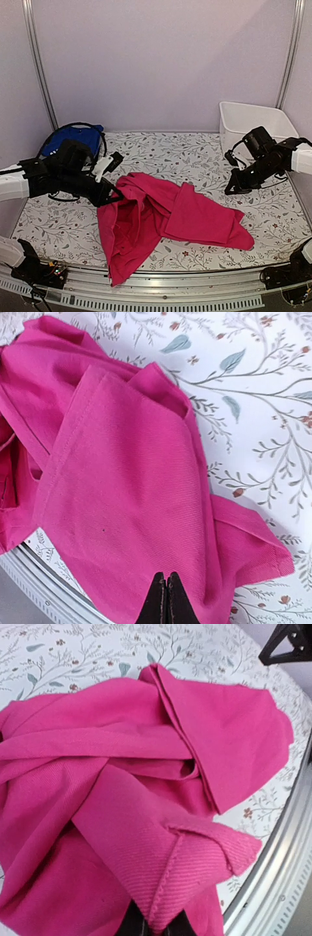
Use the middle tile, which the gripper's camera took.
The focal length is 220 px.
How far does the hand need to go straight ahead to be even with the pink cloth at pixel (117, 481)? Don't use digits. Eleven centimetres.
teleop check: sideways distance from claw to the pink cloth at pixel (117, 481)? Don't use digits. Four centimetres to the left.
